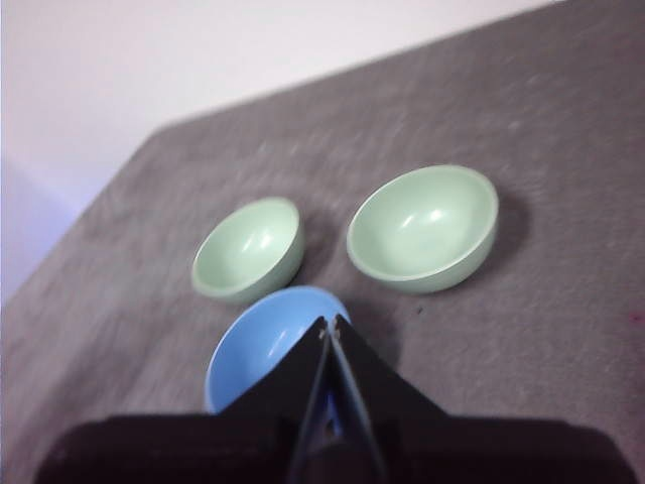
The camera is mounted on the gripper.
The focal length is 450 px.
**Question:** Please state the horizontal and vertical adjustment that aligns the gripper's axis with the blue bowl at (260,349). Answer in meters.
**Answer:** 0.065 meters left, 0.179 meters down.

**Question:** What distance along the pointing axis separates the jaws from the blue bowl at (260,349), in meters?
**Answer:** Approx. 0.247 meters.

